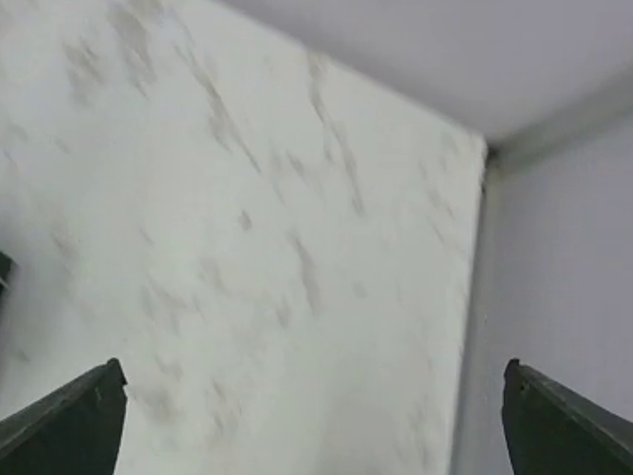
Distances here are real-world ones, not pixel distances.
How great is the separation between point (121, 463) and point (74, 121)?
241 mm

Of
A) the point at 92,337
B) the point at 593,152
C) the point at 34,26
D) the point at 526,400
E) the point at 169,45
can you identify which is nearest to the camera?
the point at 526,400

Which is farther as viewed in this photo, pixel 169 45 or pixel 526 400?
pixel 169 45

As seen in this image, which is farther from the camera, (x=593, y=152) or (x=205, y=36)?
(x=593, y=152)

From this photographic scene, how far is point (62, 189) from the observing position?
1.520ft

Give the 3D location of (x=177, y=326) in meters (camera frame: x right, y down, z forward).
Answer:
(-0.099, 0.064, 0.475)

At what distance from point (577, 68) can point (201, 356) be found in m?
0.398

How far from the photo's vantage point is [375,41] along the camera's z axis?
0.595m

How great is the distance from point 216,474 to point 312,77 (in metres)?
0.341

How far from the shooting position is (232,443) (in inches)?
18.47

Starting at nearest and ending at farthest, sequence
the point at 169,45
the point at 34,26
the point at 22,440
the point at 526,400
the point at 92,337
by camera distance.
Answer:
the point at 22,440 → the point at 526,400 → the point at 92,337 → the point at 34,26 → the point at 169,45

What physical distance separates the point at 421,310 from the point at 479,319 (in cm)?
8.7

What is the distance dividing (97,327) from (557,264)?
0.391 metres

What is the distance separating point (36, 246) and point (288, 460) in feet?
0.767

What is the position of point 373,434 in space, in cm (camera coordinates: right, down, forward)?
(4.6, 15.9, 52.4)

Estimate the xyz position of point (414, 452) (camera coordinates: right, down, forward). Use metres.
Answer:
(0.081, 0.177, 0.538)

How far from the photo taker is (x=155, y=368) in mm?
458

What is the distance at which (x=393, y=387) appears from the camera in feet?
1.793

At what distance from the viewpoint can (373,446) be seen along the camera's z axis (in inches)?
20.53

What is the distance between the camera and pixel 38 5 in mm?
492

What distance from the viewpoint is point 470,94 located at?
2.089 feet

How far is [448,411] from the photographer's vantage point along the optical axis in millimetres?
566

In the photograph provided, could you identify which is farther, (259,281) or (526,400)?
(259,281)
